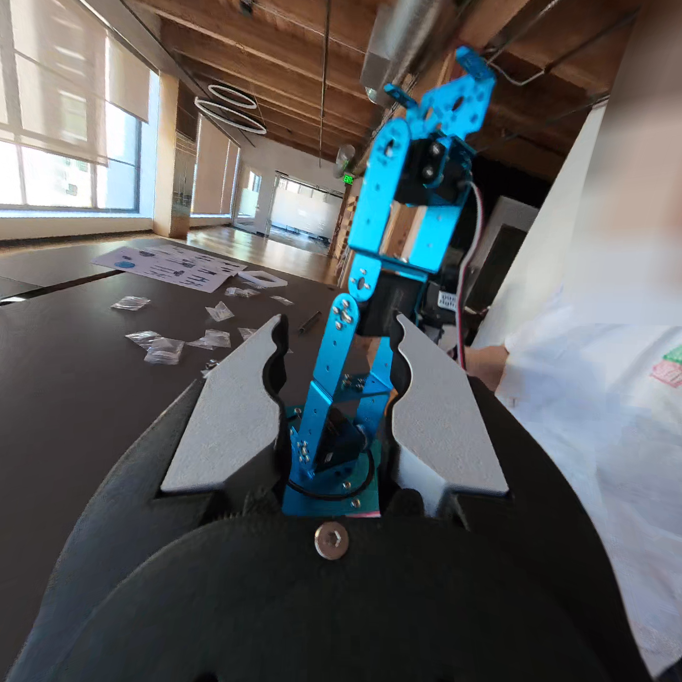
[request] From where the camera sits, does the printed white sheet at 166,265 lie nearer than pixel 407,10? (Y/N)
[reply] Y
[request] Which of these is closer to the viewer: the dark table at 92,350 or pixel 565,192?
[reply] The dark table at 92,350
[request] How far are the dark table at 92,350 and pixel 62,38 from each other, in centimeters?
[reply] 571.9 centimeters
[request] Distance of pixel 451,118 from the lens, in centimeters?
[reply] 16.1 centimeters
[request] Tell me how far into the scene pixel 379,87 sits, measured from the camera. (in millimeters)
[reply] 3150 millimeters
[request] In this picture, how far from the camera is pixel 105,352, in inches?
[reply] 15.2 inches
